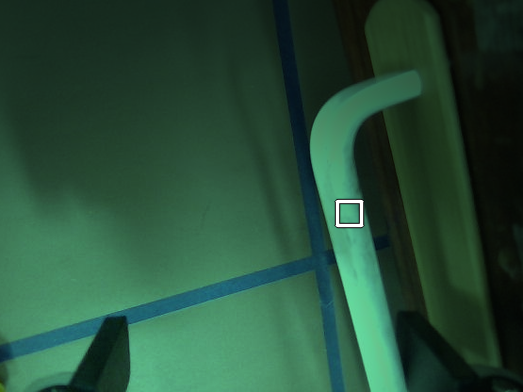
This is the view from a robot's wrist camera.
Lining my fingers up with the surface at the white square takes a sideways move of 1.0 in to the right.
